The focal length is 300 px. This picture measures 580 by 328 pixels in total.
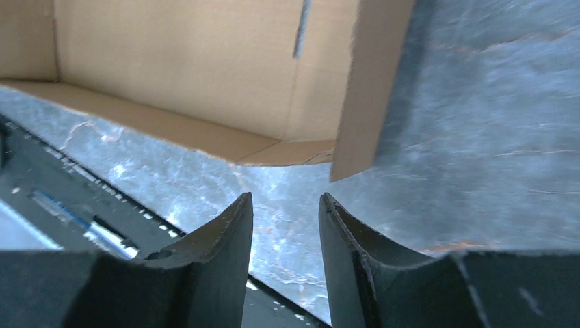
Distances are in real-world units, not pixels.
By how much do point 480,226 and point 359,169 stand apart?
0.263ft

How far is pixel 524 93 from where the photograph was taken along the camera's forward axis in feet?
0.509

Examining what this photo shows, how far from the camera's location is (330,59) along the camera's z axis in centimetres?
19.1

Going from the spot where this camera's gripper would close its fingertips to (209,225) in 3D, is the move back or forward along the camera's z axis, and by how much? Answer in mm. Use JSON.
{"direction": "back", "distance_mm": 49}

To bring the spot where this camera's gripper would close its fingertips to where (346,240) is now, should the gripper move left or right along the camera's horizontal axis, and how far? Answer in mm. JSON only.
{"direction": "right", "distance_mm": 18}

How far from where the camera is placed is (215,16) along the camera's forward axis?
0.216m

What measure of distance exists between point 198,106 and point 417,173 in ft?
0.562

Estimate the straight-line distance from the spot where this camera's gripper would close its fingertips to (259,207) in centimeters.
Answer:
8.9

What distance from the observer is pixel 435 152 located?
0.582ft

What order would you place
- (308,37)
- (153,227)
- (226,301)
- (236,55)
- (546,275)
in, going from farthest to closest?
1. (153,227)
2. (236,55)
3. (308,37)
4. (226,301)
5. (546,275)

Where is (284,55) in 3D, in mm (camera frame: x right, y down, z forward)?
(-3, -75, 202)

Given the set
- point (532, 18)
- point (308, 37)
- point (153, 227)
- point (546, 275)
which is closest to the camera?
point (546, 275)

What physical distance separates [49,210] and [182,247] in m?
0.371

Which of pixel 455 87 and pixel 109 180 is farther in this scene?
pixel 109 180

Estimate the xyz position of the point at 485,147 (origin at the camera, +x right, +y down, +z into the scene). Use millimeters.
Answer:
(112, -10, 167)

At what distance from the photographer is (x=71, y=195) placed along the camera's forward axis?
1.079 feet

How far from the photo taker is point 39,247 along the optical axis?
37.3cm

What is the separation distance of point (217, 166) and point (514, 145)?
0.659ft

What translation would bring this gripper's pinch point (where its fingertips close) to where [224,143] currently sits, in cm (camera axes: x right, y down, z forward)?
(-3.8, -3.0, 3.6)

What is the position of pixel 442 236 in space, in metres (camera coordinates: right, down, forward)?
(0.097, 0.045, 0.185)

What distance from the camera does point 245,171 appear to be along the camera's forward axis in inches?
9.18

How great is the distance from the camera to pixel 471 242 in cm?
17.9

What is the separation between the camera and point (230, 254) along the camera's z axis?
0.286 feet

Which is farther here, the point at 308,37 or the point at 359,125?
the point at 308,37

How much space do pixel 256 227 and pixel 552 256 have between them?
0.710ft

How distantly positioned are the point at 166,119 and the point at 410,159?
17.4 centimetres
